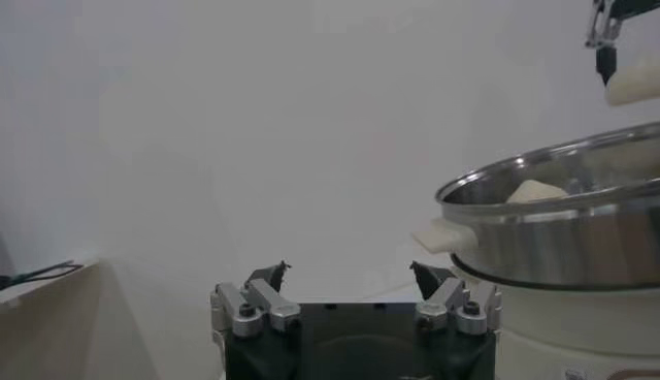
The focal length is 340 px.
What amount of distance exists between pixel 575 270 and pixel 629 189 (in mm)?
66

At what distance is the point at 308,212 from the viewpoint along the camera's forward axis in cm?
71.3

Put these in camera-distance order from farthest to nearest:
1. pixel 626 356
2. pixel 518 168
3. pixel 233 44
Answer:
pixel 233 44, pixel 518 168, pixel 626 356

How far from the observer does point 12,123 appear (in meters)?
0.699

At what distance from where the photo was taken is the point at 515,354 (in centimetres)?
31.1

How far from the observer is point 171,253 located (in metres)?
0.726

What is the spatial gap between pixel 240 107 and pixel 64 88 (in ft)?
1.199

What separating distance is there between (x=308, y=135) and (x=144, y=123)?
34.0 cm

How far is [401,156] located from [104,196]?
0.631 meters

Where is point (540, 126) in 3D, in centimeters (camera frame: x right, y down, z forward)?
(43.5, -14.2, 69.7)

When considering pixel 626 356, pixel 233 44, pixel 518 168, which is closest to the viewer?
pixel 626 356

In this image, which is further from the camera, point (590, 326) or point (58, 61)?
point (58, 61)

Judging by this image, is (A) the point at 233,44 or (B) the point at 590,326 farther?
(A) the point at 233,44

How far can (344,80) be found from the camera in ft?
2.262

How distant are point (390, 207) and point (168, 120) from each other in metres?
0.492

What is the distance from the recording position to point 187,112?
0.696 meters

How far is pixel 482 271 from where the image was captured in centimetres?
31.7

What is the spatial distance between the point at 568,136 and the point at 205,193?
763 millimetres

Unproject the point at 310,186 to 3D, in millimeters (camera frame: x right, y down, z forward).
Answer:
(-40, -19, 708)

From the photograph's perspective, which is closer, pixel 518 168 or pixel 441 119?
pixel 518 168

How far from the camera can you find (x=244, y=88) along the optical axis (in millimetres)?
691

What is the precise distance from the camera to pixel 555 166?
46.1 cm

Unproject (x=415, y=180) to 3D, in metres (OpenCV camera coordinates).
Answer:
(0.176, -0.032, 0.707)
